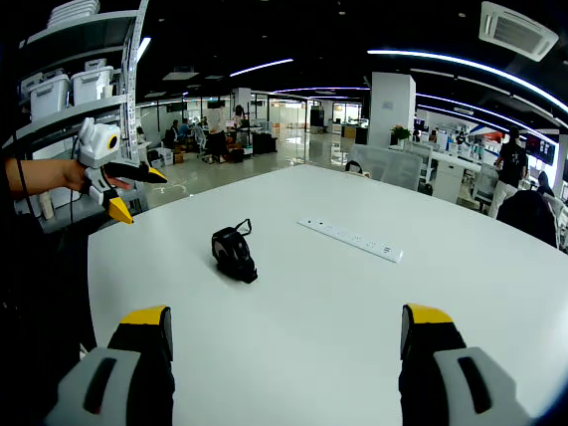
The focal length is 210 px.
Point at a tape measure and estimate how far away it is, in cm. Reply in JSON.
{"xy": [236, 252], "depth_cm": 36.3}
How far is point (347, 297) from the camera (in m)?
0.343
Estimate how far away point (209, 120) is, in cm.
424.1
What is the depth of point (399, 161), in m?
1.003
